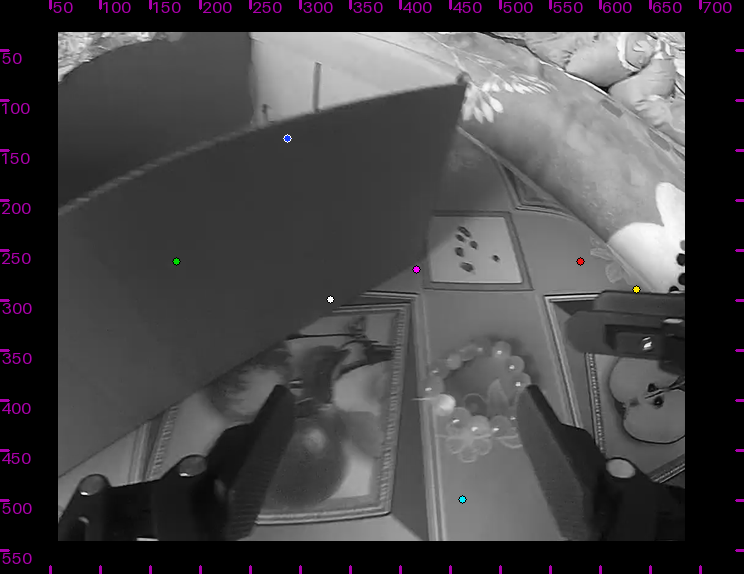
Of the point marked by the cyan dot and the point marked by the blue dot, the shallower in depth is the point marked by the blue dot.
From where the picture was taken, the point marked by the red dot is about 9 in away.
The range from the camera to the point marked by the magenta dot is 8 in.
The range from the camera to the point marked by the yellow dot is 8 in.
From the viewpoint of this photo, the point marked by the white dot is 7 in away.
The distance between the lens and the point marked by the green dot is 4 in.
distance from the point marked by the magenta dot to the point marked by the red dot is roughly 4 in
